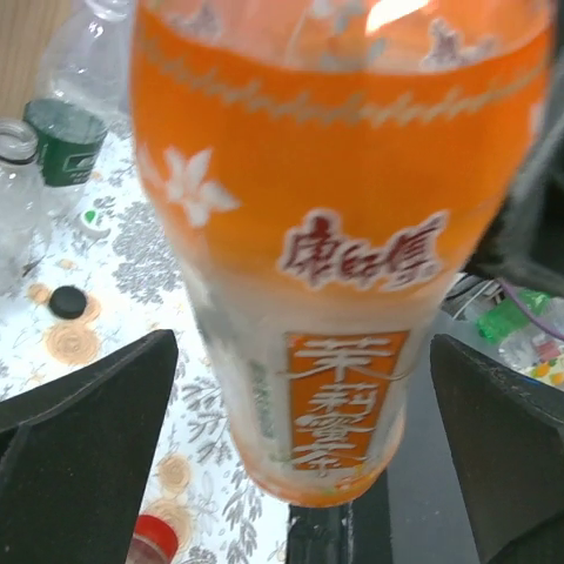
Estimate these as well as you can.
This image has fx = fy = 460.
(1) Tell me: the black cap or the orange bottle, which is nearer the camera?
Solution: the orange bottle
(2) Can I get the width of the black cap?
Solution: 2.9 cm
